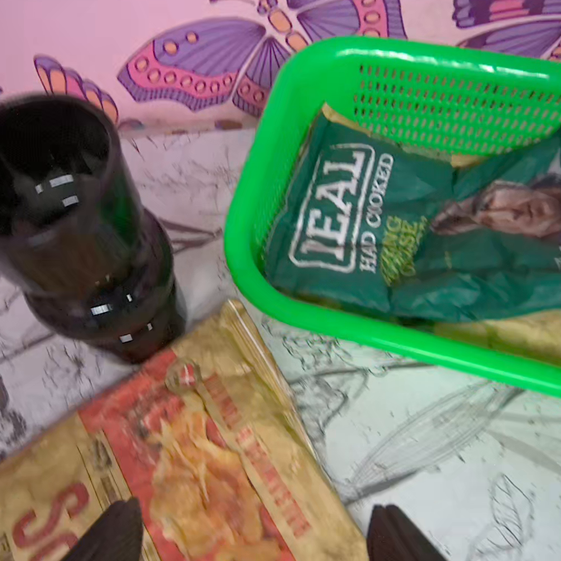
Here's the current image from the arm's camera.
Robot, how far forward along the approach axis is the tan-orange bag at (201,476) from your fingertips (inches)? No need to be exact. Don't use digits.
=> Five inches
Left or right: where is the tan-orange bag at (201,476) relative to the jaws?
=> Left
